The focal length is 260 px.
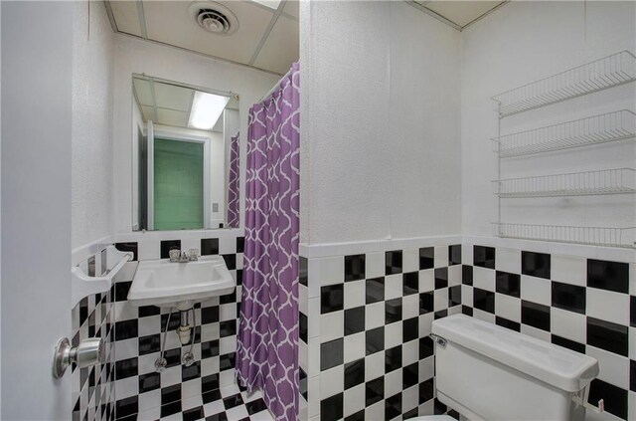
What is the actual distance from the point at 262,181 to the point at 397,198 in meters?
0.79

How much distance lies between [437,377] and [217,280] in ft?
3.92

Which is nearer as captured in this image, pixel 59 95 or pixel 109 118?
pixel 59 95

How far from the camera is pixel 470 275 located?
54.8 inches

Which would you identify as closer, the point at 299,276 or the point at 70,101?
the point at 70,101

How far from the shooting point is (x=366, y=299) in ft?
3.60

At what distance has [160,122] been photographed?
5.45ft

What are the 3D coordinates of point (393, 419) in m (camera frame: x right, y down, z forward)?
(0.34, 0.94, 1.17)

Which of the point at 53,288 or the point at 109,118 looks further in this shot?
the point at 109,118

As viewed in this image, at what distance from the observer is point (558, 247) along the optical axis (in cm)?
108

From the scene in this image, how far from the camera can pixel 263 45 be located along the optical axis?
5.31 feet

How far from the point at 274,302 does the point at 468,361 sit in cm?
91

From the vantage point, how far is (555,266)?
109 cm

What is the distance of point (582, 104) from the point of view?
105 centimetres

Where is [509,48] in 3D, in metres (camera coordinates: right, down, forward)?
(0.94, -0.79, 1.28)

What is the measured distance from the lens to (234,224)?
5.86ft

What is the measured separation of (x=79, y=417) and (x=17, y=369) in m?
0.79

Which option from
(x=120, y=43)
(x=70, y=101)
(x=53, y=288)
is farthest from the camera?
(x=120, y=43)

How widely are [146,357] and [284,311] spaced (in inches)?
37.7

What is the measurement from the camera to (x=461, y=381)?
1.06m

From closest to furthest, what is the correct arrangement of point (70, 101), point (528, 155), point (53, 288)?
point (53, 288) → point (70, 101) → point (528, 155)

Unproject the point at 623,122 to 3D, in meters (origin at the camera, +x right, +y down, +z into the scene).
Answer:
(1.12, -0.32, 0.95)

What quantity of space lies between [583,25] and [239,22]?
156cm
